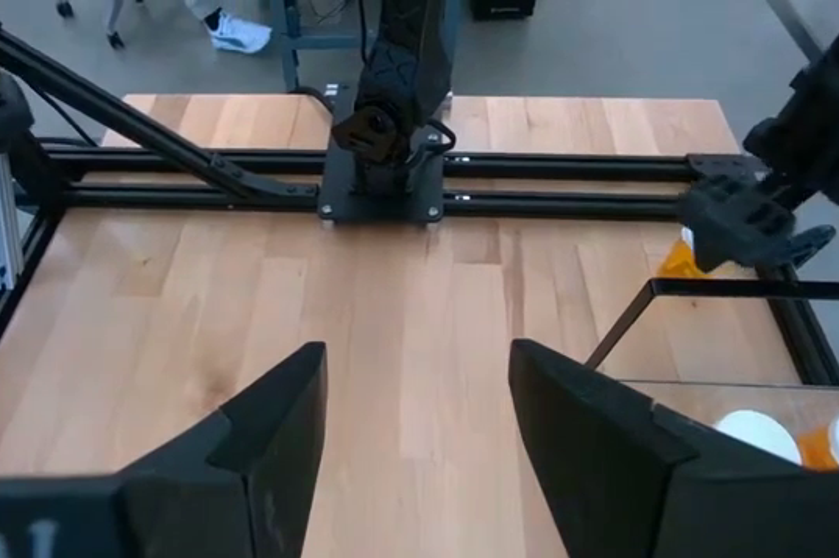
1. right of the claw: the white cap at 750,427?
Yes
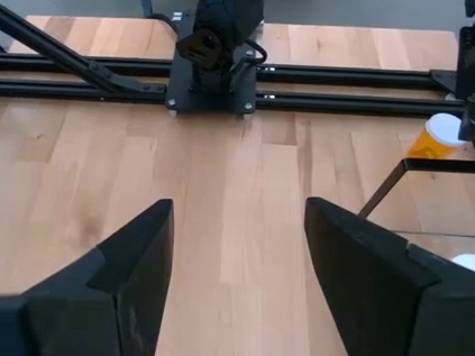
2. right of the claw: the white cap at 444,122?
Yes
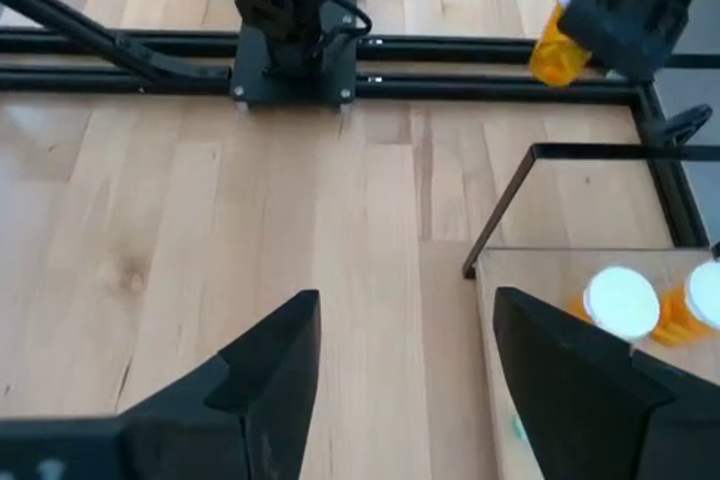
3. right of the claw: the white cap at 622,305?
Yes
